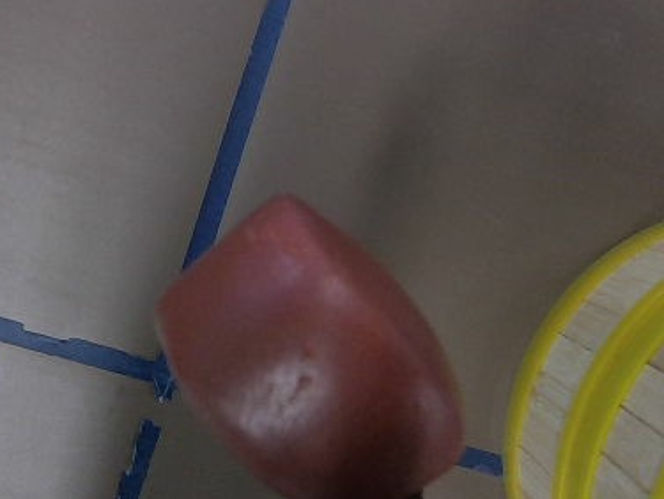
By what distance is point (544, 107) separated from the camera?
0.37 metres

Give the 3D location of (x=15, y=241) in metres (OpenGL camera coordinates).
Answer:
(-0.135, 0.003, -0.344)

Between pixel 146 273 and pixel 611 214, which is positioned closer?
pixel 146 273

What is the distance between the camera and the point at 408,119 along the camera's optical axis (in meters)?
0.36

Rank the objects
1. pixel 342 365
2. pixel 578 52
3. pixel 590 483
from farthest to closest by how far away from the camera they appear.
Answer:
pixel 578 52 > pixel 590 483 > pixel 342 365

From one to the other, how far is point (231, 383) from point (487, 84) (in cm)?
25.3

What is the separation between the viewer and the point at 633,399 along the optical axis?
0.990 feet

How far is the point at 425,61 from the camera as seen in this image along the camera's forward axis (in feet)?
1.18

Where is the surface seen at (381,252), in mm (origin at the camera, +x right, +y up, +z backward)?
(22, -1, -368)

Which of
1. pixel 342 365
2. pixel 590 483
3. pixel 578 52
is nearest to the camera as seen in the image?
pixel 342 365

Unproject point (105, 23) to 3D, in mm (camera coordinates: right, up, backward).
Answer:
(-95, 94, -337)

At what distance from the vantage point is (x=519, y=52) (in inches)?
14.33

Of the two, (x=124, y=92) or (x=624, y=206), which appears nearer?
(x=124, y=92)

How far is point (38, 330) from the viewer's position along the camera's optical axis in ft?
1.15

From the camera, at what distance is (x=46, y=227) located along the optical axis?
0.34 metres

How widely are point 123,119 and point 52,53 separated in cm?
3.9

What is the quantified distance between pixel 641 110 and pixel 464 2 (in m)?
0.10

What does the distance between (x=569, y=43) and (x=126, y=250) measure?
21.5 cm

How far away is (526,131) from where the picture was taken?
1.213 ft

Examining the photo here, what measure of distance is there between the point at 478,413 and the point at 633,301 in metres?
0.09

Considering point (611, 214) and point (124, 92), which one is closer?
point (124, 92)

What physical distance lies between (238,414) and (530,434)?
0.801 ft

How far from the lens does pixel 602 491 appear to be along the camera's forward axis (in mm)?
303
